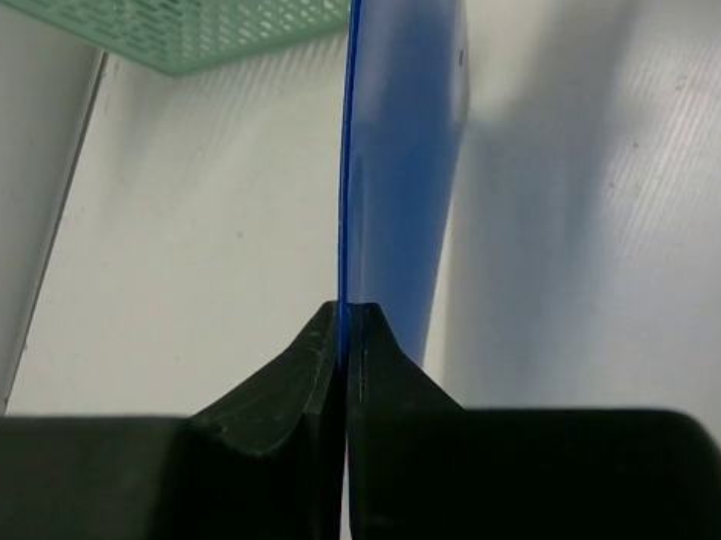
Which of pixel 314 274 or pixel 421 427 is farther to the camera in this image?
pixel 314 274

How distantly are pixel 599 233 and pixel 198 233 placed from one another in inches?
13.95

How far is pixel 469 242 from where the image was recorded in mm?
443

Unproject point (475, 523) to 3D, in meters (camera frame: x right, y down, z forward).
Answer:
(0.006, 0.013, 0.030)

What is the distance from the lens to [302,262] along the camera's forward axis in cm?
51.0

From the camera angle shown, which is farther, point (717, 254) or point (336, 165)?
point (336, 165)

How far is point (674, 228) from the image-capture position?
38.0 centimetres

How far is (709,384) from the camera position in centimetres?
36.9

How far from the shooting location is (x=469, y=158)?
1.460 feet

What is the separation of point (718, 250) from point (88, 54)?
65.5 cm

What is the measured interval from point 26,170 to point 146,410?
309 millimetres

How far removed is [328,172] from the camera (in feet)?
1.65

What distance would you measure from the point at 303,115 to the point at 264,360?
0.706 ft

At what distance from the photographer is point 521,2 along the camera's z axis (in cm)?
43.0

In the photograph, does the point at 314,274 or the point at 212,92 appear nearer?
the point at 314,274

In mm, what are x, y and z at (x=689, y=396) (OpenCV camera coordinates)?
(208, 80, 374)

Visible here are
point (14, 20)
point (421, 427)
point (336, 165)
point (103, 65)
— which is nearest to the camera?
point (421, 427)

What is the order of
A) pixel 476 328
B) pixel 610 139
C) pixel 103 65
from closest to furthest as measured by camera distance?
pixel 610 139, pixel 476 328, pixel 103 65

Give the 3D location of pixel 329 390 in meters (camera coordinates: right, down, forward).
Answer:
(-0.005, 0.021, 0.103)

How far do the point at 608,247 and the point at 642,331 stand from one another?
59 millimetres

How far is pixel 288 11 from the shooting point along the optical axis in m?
0.47

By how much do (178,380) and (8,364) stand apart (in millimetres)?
292

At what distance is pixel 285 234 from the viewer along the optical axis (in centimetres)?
51.9
